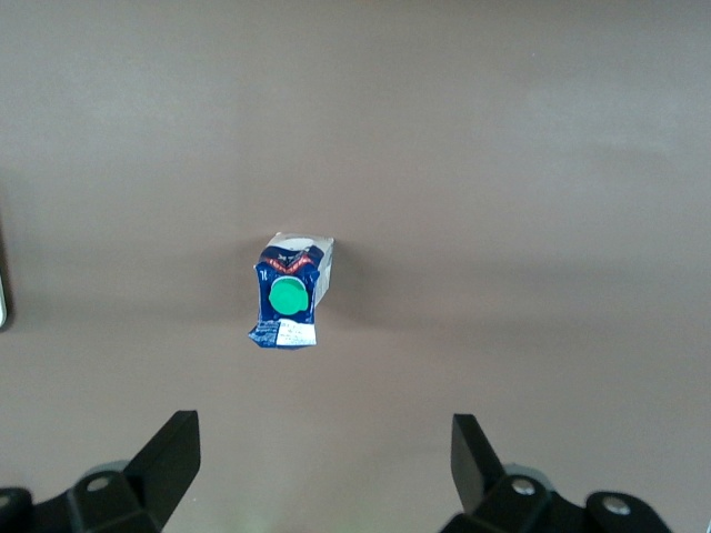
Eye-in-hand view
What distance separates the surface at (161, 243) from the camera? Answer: 56.0 centimeters
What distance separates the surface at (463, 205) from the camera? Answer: 55.7 centimeters
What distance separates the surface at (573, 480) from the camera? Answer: 66.0 centimeters
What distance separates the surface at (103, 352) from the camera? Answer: 59.4 centimeters
